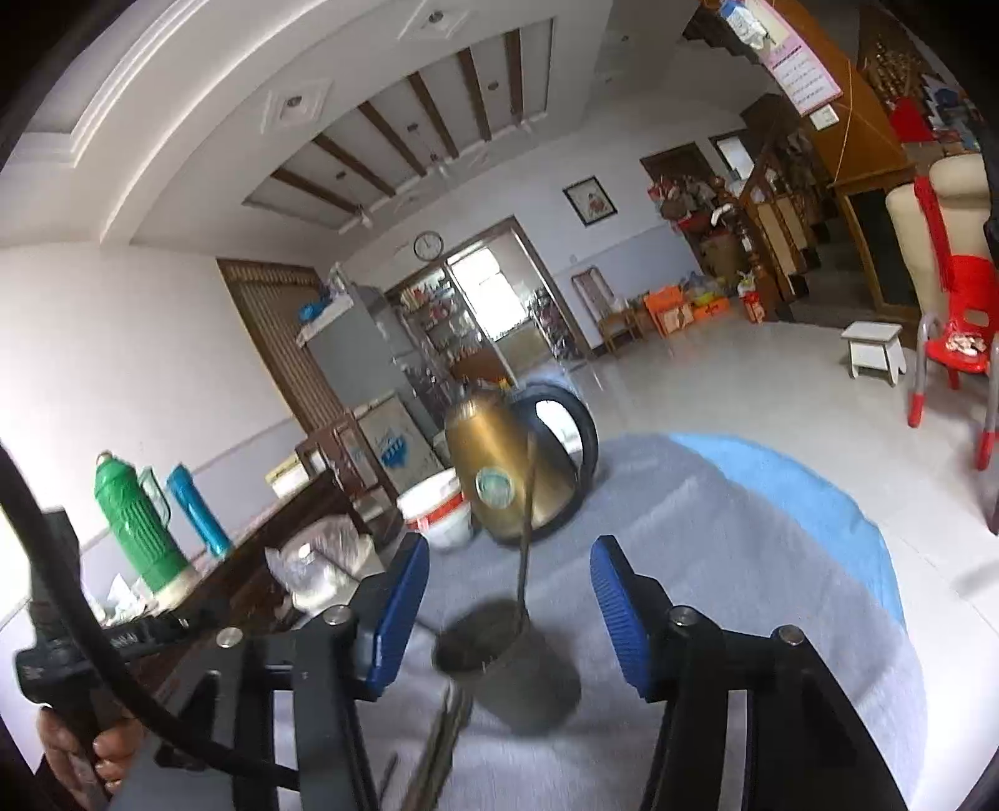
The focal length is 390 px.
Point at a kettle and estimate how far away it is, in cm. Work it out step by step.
Pixel: (487, 426)
Endpoints: (458, 476), (598, 443)
Size in pixels = √((598 - 458)² + (476 - 443)²) = 144 px
Real size ≈ 19.3 cm
Depth = focal length × real size / size in pixels = 390 × 19.3 / 144 = 52.3 cm
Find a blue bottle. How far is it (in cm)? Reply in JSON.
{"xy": [178, 483], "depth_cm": 61.4}
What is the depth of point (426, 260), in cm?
425.8
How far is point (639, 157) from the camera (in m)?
3.616
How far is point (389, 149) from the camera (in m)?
2.492
